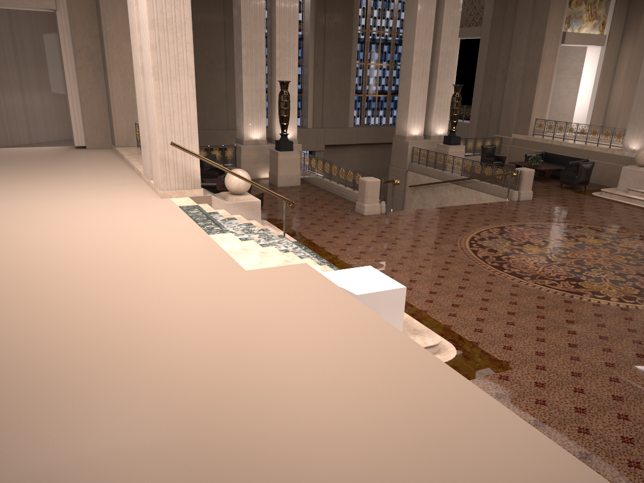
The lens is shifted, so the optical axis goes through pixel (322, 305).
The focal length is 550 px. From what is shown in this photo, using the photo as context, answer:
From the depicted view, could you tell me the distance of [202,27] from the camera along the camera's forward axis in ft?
68.6

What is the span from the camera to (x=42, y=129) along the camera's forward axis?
67.0 feet

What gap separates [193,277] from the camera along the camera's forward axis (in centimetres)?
613

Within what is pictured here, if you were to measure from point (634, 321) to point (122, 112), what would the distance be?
40.9 ft

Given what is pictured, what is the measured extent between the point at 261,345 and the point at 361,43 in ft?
76.6

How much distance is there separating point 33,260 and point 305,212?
24.4 feet

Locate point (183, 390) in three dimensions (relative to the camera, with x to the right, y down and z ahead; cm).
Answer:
(-99, 62, 399)

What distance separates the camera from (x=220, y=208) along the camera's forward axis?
33.3 feet

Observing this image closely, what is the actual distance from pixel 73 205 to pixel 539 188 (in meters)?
13.2

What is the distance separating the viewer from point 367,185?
12.7 meters

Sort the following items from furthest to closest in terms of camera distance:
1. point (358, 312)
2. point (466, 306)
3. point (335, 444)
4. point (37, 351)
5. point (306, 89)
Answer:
point (306, 89) → point (466, 306) → point (358, 312) → point (37, 351) → point (335, 444)

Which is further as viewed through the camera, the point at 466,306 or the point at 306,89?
the point at 306,89

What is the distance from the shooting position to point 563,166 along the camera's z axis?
18.2m

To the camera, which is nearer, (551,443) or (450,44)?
(551,443)

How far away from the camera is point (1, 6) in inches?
512

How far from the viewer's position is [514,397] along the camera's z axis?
19.2ft

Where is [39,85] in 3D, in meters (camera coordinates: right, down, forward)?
(-10.15, -7.87, 19.89)

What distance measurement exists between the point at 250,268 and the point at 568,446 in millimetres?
3785

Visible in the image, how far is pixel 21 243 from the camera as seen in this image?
706cm

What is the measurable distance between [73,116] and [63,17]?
2272 mm

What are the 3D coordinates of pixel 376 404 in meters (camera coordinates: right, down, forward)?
(0.38, 0.70, 3.90)

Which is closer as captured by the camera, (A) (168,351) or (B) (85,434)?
(B) (85,434)

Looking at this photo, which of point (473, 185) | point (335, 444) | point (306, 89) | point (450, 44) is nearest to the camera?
point (335, 444)
